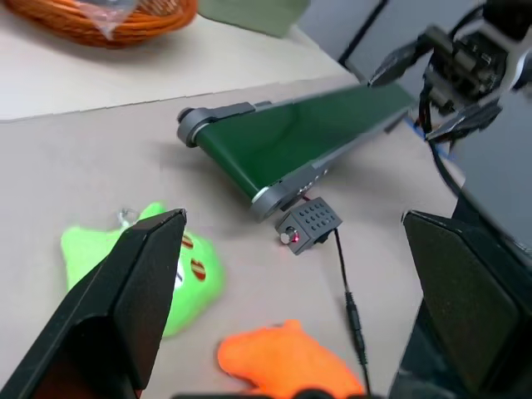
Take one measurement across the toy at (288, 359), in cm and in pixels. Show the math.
True span: about 8.8 cm
Endpoints: (218, 359), (340, 359)
Span in the image = 340 - 218 = 122 px
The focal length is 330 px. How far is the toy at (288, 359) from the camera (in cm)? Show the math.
Depth = focal length * true span / span in the image = 330 * 8.8 / 122 = 23.8 cm
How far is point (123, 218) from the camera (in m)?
0.265
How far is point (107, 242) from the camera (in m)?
0.203
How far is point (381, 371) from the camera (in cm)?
29.7
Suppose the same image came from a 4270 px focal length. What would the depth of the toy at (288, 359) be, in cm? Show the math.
Depth = focal length * true span / span in the image = 4270 * 8.8 / 122 = 308.0 cm
